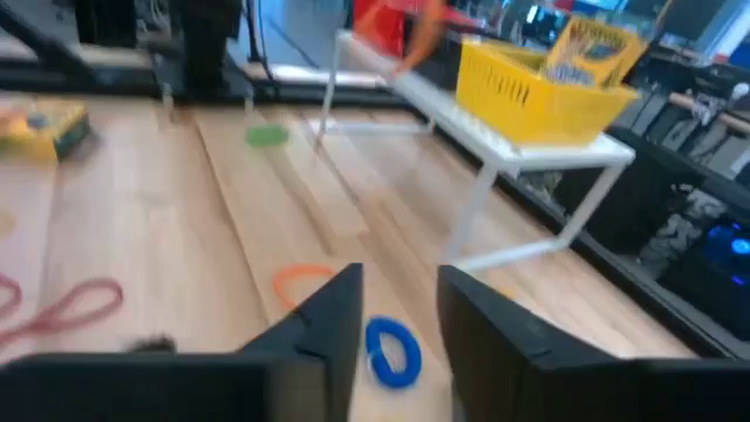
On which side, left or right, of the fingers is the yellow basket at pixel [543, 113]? right
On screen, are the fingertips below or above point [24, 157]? below
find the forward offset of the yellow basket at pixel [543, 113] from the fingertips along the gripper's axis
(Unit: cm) 22.1 centimeters
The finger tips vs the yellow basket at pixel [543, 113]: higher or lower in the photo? lower
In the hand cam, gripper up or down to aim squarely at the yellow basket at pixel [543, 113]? up
